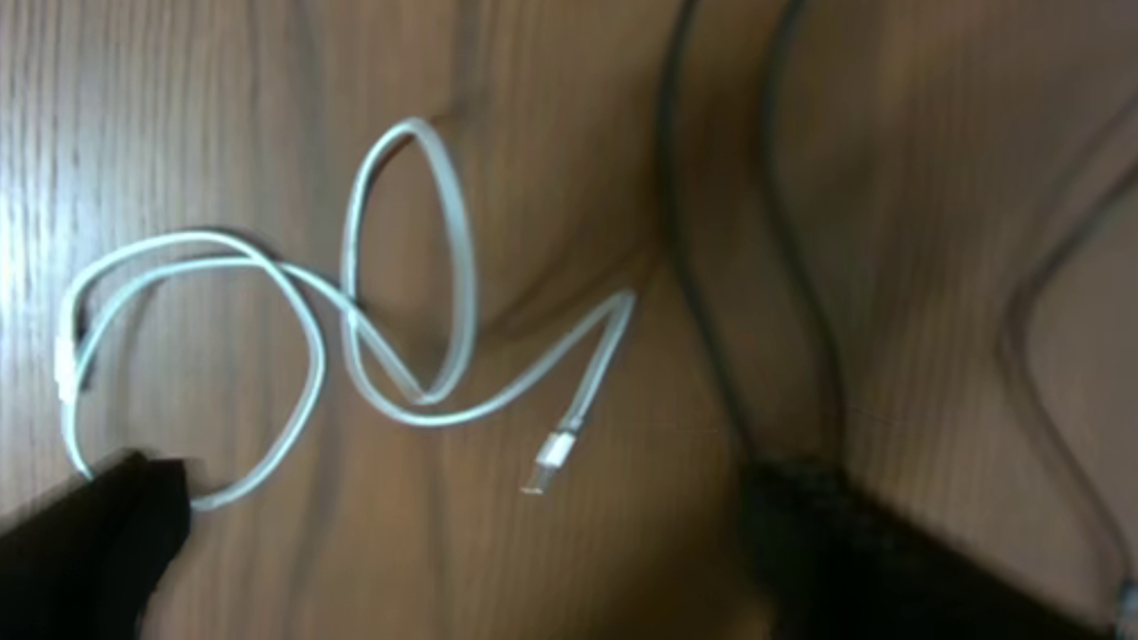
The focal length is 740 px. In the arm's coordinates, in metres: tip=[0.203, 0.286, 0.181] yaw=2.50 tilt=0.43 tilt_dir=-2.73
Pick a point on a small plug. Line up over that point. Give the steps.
Small plug: pixel (550, 457)
Spot straight below the gripper: (352, 278)
Gap right in the image ≈ 0.082 m
Gap up in the image ≈ -0.077 m
Image right, in the arm's axes = (cos(yaw), sin(yaw)) = (cos(2.50), sin(2.50)) = (-0.801, 0.598)
Image up, in the arm's axes = (-sin(yaw), cos(yaw)) = (-0.598, -0.801)
Move = gap right × image right + gap up × image up = 0.082 × (-0.801, 0.598) + (-0.077) × (-0.598, -0.801) = (-0.020, 0.111) m
Goal = tip + move = (0.203, 0.286) + (-0.020, 0.111) = (0.183, 0.397) m
Length of the move = √((-0.020)² + 0.111²) = 0.113 m
Lined up to begin with (within 0.02 m)? 0.113 ≥ 0.02, so no
